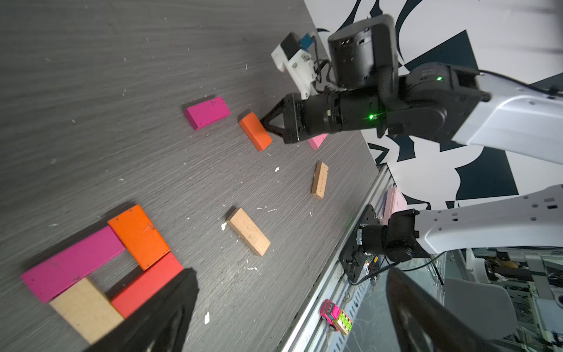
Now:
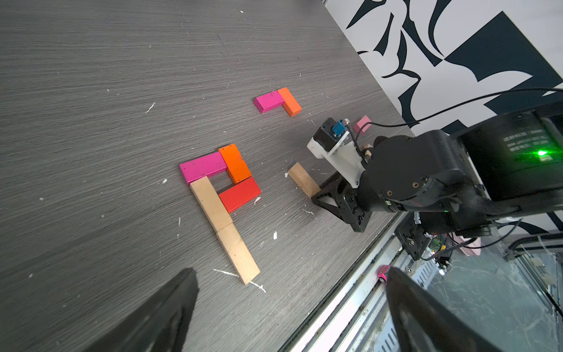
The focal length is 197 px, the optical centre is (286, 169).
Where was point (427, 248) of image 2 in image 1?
[364, 265]
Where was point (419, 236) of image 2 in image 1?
[359, 259]
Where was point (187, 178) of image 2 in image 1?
[42, 294]
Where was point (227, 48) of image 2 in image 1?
[123, 16]
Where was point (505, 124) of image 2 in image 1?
moved
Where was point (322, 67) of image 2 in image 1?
hidden
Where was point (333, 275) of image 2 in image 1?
[276, 336]
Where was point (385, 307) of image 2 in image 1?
[325, 346]
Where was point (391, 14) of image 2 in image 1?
out of view
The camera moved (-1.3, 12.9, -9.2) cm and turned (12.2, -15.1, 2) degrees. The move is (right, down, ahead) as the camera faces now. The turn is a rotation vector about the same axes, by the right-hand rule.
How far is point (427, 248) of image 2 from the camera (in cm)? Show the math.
Same point in image 1: (364, 265)
Lens distortion: small
Corrected for the turn = (364, 265) rotated by (-12.2, 15.1, -2) degrees = (459, 344)
Parallax in y = 344 − 248 = 96 px
Pixels from centre = 344 − 169 = 175 px
Depth = (focal length × move down − pixels from centre × move ahead) ÷ parallax = (197 × 12.9 − 175 × (-9.2)) ÷ 96 = (2541.3 − (-1610)) ÷ 96 = 4151.3 ÷ 96 = 43.2 cm
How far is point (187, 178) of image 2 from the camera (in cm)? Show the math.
Same point in image 1: (42, 294)
Lens distortion: small, but non-square pixels can throw off triangulation
Depth by eye ≈ 27.4 cm
